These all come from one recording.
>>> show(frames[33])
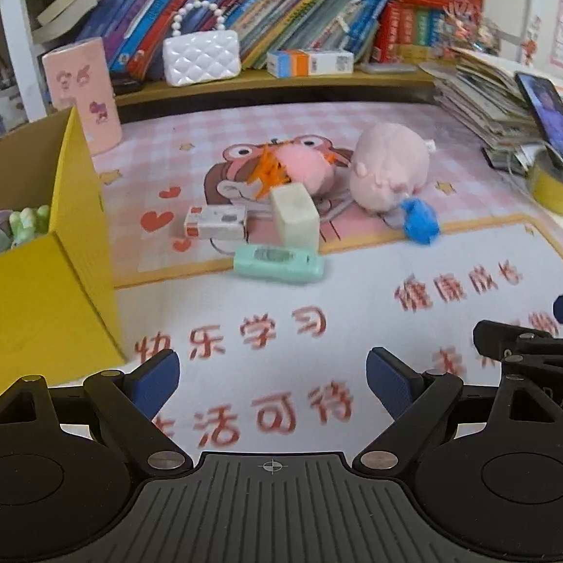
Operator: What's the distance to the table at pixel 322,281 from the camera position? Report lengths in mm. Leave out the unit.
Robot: 277
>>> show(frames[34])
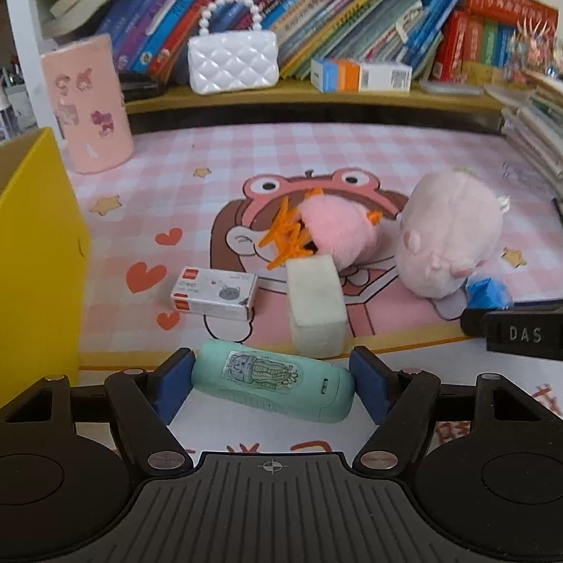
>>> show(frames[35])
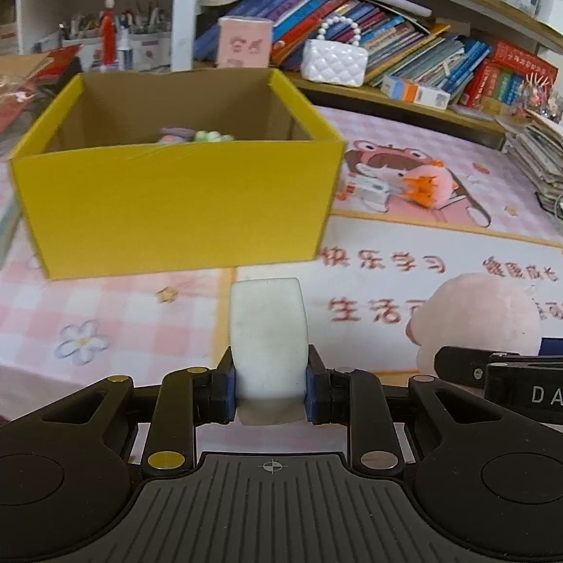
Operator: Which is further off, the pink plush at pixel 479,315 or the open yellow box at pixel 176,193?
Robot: open yellow box
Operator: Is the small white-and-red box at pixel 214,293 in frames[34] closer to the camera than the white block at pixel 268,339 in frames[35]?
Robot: no
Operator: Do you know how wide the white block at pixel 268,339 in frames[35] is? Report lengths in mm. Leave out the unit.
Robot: 26
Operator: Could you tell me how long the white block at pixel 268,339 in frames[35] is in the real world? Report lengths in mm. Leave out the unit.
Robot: 55
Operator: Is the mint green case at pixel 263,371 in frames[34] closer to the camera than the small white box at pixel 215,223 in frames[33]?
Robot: yes
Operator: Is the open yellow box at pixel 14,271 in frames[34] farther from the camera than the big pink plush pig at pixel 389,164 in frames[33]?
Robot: no
